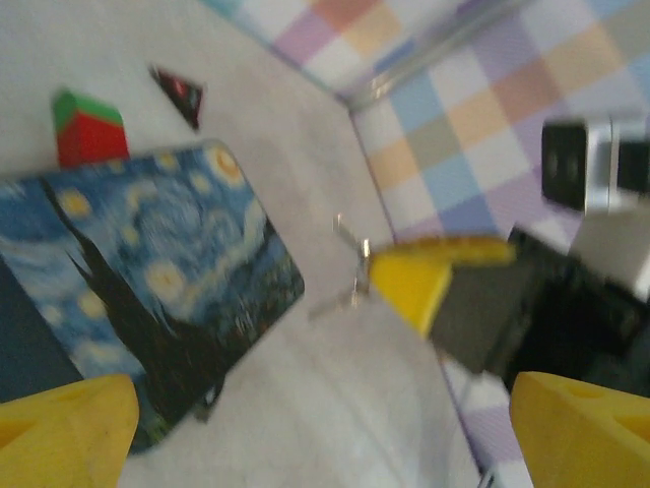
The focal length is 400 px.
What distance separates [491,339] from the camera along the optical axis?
0.553 feet

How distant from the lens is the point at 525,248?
0.651 ft

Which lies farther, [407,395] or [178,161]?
[407,395]

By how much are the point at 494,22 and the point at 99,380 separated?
0.842 m

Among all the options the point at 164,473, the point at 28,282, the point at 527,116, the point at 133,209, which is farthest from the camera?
the point at 527,116

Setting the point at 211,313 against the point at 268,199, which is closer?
the point at 211,313

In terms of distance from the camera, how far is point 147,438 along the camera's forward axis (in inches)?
6.48

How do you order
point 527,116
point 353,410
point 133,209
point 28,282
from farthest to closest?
1. point 527,116
2. point 353,410
3. point 133,209
4. point 28,282

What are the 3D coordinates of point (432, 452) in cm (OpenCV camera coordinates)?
(14.9, 27.3, 52.2)

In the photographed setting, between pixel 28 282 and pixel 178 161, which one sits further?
pixel 178 161

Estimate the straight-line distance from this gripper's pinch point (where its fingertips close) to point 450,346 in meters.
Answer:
0.098

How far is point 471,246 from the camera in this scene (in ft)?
0.612

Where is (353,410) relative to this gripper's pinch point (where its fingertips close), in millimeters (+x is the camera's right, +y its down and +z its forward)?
(36, 139, 327)

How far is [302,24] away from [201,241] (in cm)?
53.1

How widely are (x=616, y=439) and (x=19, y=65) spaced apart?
35.7 centimetres

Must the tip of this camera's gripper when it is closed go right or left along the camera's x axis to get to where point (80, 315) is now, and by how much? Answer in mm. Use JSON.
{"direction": "left", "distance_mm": 99}

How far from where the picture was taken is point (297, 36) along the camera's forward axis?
2.124 ft

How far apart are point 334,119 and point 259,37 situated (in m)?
0.188

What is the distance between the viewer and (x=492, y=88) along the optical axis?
2.346 ft

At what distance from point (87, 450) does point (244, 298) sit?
0.554 feet

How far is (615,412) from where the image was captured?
0.070 metres

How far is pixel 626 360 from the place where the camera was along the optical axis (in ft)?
0.462

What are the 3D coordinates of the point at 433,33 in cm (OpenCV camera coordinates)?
(21.5, -40.0, 74.6)

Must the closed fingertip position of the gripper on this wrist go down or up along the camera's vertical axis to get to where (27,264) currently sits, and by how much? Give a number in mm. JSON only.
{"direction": "up", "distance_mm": 28}

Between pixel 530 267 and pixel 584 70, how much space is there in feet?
2.155

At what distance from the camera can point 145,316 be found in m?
0.185

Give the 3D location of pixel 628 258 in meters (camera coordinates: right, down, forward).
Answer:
(0.132, 0.006, 0.169)
